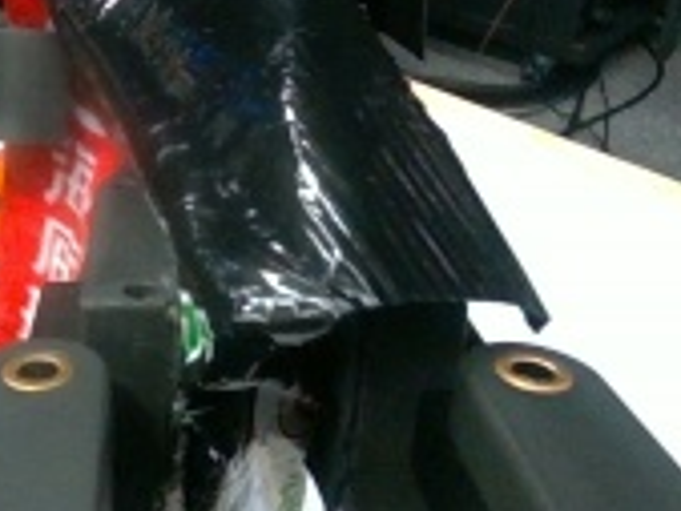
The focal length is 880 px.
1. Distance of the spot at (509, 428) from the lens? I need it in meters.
0.071 m
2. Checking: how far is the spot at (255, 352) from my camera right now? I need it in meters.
0.077 m
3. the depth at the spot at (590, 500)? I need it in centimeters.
6.5 cm
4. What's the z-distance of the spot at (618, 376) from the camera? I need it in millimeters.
422 mm
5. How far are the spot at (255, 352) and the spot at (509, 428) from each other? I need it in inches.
0.8 in
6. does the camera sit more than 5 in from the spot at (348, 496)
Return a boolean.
false
